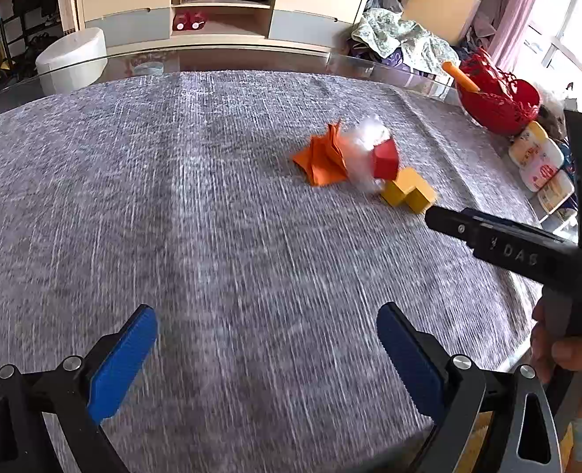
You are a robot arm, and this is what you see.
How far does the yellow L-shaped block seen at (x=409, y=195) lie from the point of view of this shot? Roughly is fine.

It's roughly 228 millimetres from the lens.

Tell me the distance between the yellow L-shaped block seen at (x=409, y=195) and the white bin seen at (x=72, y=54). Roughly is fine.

About 1156 millimetres, straight-line.

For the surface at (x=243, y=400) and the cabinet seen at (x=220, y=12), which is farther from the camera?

The cabinet seen at (x=220, y=12) is further.

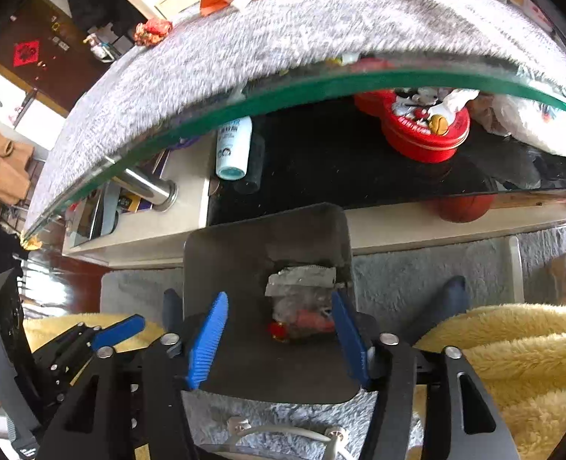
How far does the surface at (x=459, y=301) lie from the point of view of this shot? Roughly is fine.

It's roughly 319 millimetres from the lens.

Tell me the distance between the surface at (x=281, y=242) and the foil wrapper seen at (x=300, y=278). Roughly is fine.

About 41 millimetres, straight-line.

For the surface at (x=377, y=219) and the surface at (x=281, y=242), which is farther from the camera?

The surface at (x=377, y=219) is further.

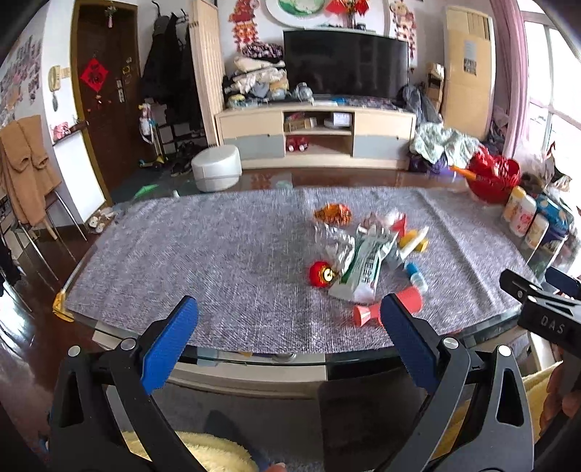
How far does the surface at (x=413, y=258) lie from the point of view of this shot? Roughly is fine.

It's roughly 350 millimetres from the lens.

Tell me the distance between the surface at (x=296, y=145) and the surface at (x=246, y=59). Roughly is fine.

About 868 millimetres, straight-line.

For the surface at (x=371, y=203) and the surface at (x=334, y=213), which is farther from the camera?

The surface at (x=371, y=203) is further.

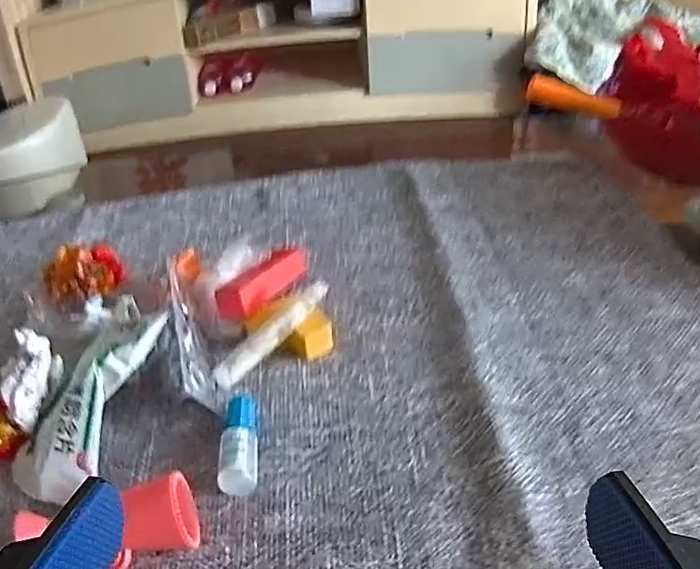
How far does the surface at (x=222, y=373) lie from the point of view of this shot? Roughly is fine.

It's roughly 323 millimetres from the lens.

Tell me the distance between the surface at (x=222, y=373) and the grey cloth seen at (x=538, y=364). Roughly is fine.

About 189 millimetres, straight-line.

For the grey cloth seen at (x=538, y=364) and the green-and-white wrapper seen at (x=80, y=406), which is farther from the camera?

The grey cloth is further.

